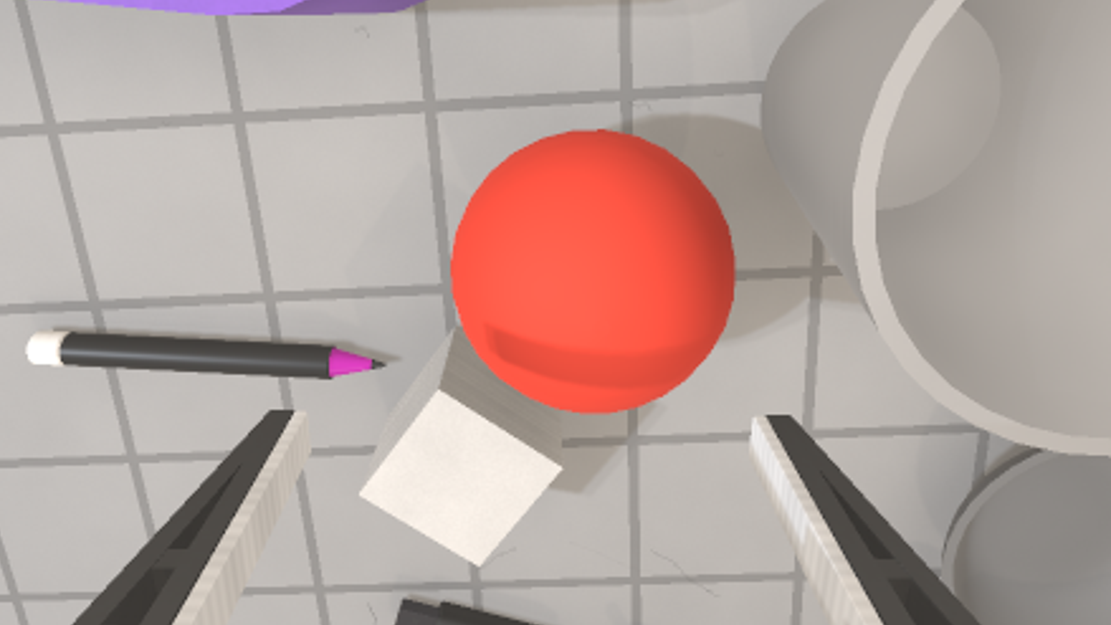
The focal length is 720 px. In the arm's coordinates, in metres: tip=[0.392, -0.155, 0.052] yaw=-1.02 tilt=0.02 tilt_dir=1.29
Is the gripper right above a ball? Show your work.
Ball: pixel (593, 272)
Spot straight below the gripper: (531, 344)
Error right in the image ≈ 0.012 m
Error up in the image ≈ 0.015 m
Image right, in the arm's axes = (cos(yaw), sin(yaw)) = (cos(-1.02), sin(-1.02)) = (0.523, -0.852)
Image up, in the arm's axes = (-sin(yaw), cos(yaw)) = (0.852, 0.523)
Move = error right × image right + error up × image up = 0.012 × (0.523, -0.852) + 0.015 × (0.852, 0.523) = (0.019, -0.002) m
New position = tip + move = (0.392, -0.155) + (0.019, -0.002) = (0.411, -0.157) m
Length of the move = √(0.019² + (-0.002)²) = 0.019 m
Lined up (within 0.02 m)? 0.019 < 0.02, so yes
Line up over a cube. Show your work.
Cube: pixel (464, 454)
Spot straight below the gripper: (531, 344)
Error right in the image ≈ -0.016 m
Error up in the image ≈ -0.041 m
Image right, in the arm's axes = (cos(yaw), sin(yaw)) = (cos(-1.02), sin(-1.02)) = (0.523, -0.852)
Image up, in the arm's axes = (-sin(yaw), cos(yaw)) = (0.852, 0.523)
Move = error right × image right + error up × image up = -0.016 × (0.523, -0.852) + (-0.041) × (0.852, 0.523) = (-0.043, -0.008) m
New position = tip + move = (0.392, -0.155) + (-0.043, -0.008) = (0.349, -0.163) m
Length of the move = √((-0.043)² + (-0.008)²) = 0.044 m
Lined up before the move (within 0.02 m)? 0.044 ≥ 0.02, so no
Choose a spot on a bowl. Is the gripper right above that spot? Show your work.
Bowl: pixel (1092, 555)
Spot straight below the gripper: (531, 344)
Error right in the image ≈ 0.164 m
Error up in the image ≈ -0.091 m
Image right, in the arm's axes = (cos(yaw), sin(yaw)) = (cos(-1.02), sin(-1.02)) = (0.523, -0.852)
Image up, in the arm's axes = (-sin(yaw), cos(yaw)) = (0.852, 0.523)
Move = error right × image right + error up × image up = 0.164 × (0.523, -0.852) + (-0.091) × (0.852, 0.523) = (0.008, -0.187) m
New position = tip + move = (0.392, -0.155) + (0.008, -0.187) = (0.400, -0.342) m
Length of the move = √(0.008² + (-0.187)²) = 0.187 m
Lined up (within 0.02 m)? 0.187 ≥ 0.02, so no
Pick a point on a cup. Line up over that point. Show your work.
Cup: pixel (1089, 150)
Spot straight below the gripper: (531, 344)
Error right in the image ≈ 0.115 m
Error up in the image ≈ 0.033 m
Image right, in the arm's axes = (cos(yaw), sin(yaw)) = (cos(-1.02), sin(-1.02)) = (0.523, -0.852)
Image up, in the arm's axes = (-sin(yaw), cos(yaw)) = (0.852, 0.523)
Move = error right × image right + error up × image up = 0.115 × (0.523, -0.852) + 0.033 × (0.852, 0.523) = (0.088, -0.081) m
New position = tip + move = (0.392, -0.155) + (0.088, -0.081) = (0.480, -0.236) m
Length of the move = √(0.088² + (-0.081)²) = 0.120 m
Lined up before the move (within 0.02 m)? 0.120 ≥ 0.02, so no
